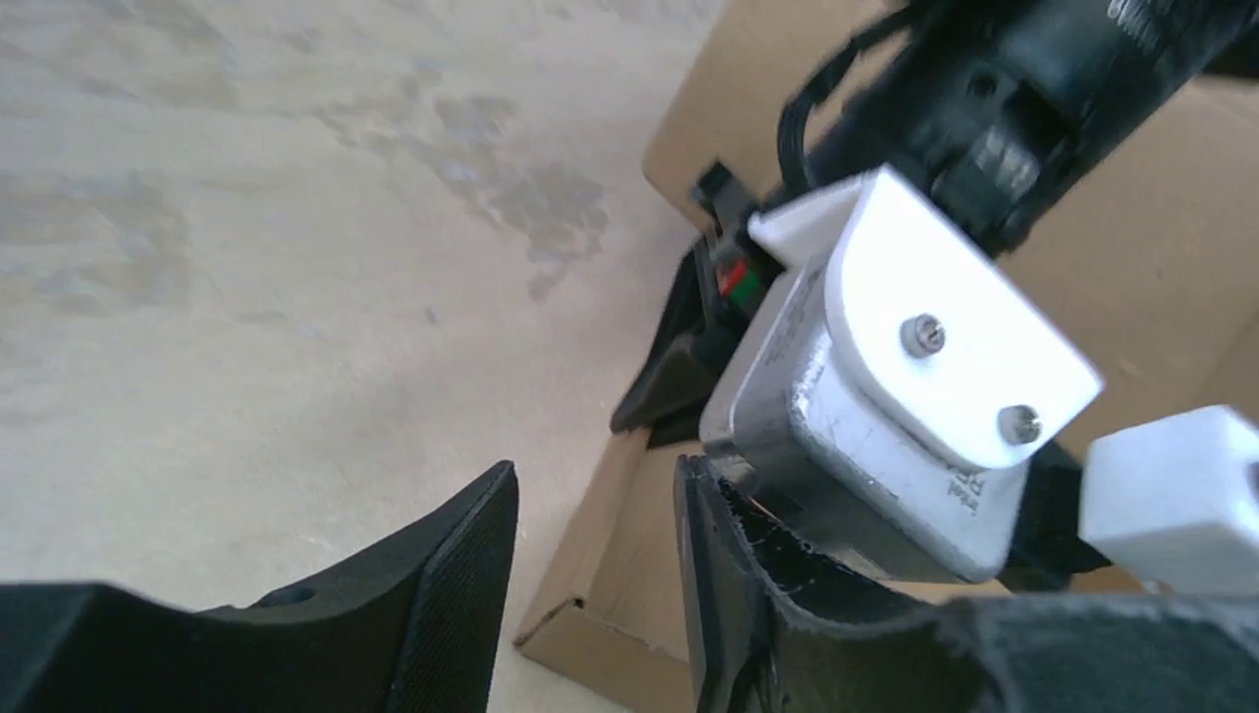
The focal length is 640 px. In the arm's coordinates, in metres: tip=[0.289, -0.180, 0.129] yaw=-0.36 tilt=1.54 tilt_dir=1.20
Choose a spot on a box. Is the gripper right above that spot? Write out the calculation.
Box: pixel (1135, 263)
Where the gripper would land: (504, 622)
Offset right in the image ≈ 0.257 m
Offset up in the image ≈ 0.154 m
Image right, in the arm's axes = (cos(yaw), sin(yaw)) = (cos(-0.36), sin(-0.36)) = (0.936, -0.352)
Image up, in the arm's axes = (-sin(yaw), cos(yaw)) = (0.352, 0.936)
Move = offset right × image right + offset up × image up = 0.257 × (0.936, -0.352) + 0.154 × (0.352, 0.936) = (0.295, 0.054) m
New position = tip + move = (0.289, -0.180) + (0.295, 0.054) = (0.584, -0.126) m
Distance to move = √(0.295² + 0.054²) = 0.300 m
Lined up (within 0.02 m)? 0.300 ≥ 0.02, so no
